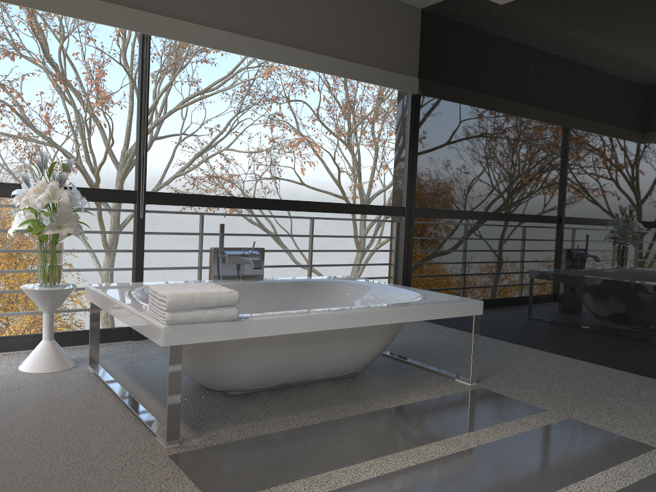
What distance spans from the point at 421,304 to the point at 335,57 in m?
2.70

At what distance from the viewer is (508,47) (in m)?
4.67

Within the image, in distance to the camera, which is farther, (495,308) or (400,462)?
(495,308)

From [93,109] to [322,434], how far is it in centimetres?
1437

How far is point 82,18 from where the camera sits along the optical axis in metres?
3.74

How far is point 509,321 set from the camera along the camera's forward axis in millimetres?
4631

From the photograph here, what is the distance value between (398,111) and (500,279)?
241 inches

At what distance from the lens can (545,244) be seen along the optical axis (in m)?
4.37

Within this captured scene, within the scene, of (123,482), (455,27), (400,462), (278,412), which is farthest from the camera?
(455,27)

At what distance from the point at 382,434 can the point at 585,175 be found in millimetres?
2611

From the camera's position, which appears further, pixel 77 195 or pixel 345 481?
pixel 77 195

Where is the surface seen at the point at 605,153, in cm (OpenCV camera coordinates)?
(195, -61, 400)

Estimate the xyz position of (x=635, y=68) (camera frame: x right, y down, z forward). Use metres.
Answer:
(2.08, -1.16, 3.83)

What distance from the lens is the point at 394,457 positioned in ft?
7.62

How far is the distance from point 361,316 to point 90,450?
1.34 metres

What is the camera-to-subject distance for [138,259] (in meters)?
4.07

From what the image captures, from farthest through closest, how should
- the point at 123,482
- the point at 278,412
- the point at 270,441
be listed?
1. the point at 278,412
2. the point at 270,441
3. the point at 123,482

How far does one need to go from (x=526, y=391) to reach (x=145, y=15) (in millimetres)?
3516

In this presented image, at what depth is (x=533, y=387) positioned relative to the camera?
3.39 meters

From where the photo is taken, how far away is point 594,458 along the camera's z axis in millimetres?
2401

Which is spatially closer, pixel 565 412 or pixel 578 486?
pixel 578 486

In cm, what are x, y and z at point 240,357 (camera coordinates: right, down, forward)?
(-43, 57, 278)

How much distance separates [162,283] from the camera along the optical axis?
138 inches
